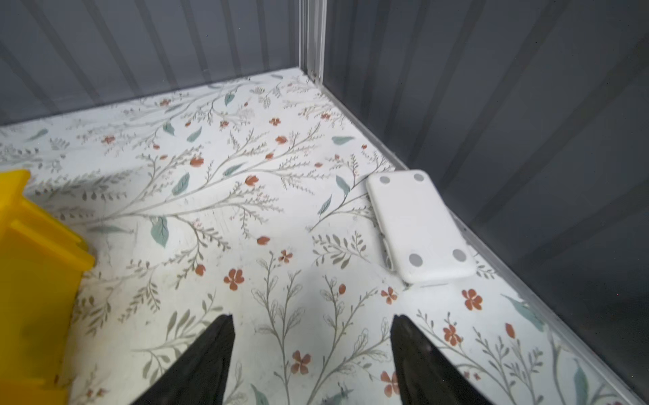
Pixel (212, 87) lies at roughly 38.4 cm from the camera.
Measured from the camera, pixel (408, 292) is 19.3 cm away.
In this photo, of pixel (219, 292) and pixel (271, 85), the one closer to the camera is pixel (219, 292).
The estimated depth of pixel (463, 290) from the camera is 19.6 cm.
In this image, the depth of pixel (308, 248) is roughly 21.3 cm.
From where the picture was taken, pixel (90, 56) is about 31.9 cm away.
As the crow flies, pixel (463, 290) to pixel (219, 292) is 20.7 cm.
